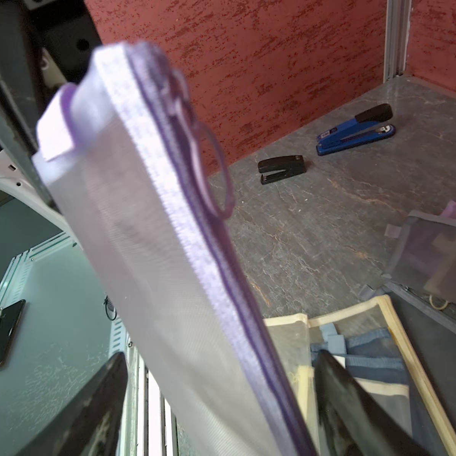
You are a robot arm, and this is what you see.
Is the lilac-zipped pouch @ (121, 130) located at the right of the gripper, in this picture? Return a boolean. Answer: false
